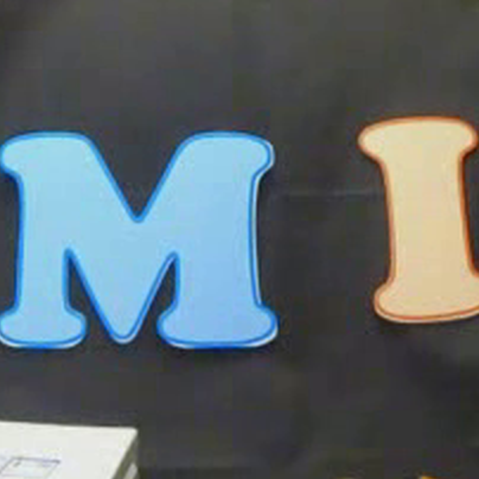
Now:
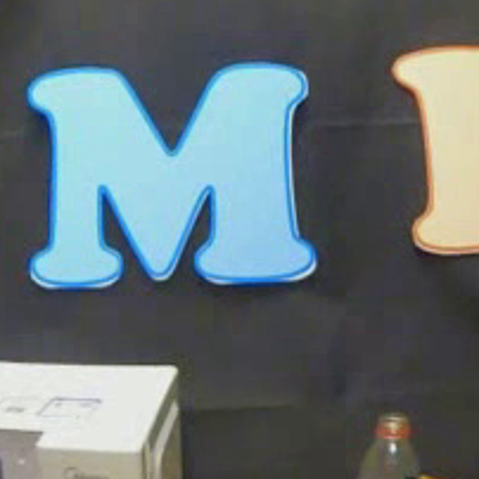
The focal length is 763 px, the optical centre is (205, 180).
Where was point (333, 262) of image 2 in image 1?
[293, 328]
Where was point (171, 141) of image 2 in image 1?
[138, 207]
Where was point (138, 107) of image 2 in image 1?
[106, 173]
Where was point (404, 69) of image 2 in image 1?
[370, 140]
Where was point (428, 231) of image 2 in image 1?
[389, 299]
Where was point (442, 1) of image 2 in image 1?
[410, 70]
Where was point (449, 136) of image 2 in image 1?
[412, 206]
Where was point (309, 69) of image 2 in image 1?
[276, 139]
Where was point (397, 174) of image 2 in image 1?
[360, 243]
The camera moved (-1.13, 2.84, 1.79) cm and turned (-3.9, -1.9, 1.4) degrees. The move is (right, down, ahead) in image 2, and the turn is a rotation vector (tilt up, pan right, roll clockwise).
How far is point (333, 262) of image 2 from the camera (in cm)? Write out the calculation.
Match in image 1: (293, 328)
Lens distortion: too large to triangulate
Depth by eye ~ 92.5 cm
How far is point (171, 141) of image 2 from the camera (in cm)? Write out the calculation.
Match in image 1: (138, 207)
Lens distortion: too large to triangulate
Depth by eye ~ 95.3 cm
